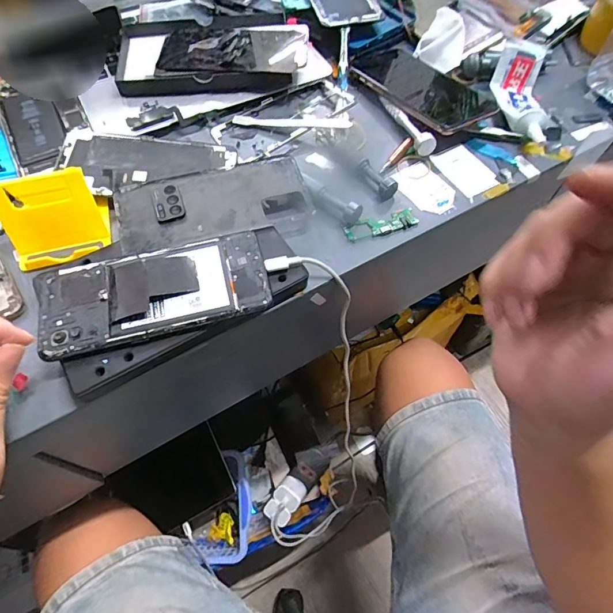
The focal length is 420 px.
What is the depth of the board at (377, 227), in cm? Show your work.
Opposite edges: (345, 236), (417, 218)
Physical size across the line of sight: about 6.4 cm
Size in the image = sqrt((417 - 345)^2 + (236 - 218)^2) = 74 px
Distance = focal length * physical size / size in the image = 420 * 6.4 / 74 = 36.3 cm
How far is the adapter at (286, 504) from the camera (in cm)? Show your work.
Opposite edges: (300, 480), (271, 521)
Physical size across the line of sight: about 8.2 cm
Size in the image = sqrt((300 - 271)^2 + (521 - 480)^2) = 50 px
Distance = focal length * physical size / size in the image = 420 * 8.2 / 50 = 68.9 cm
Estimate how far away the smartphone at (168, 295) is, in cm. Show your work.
Opposite edges: (38, 320), (266, 270)
Physical size across the line of sight: about 16.7 cm
Size in the image = sqrt((266 - 38)^2 + (320 - 270)^2) = 233 px
Distance = focal length * physical size / size in the image = 420 * 16.7 / 233 = 30.1 cm
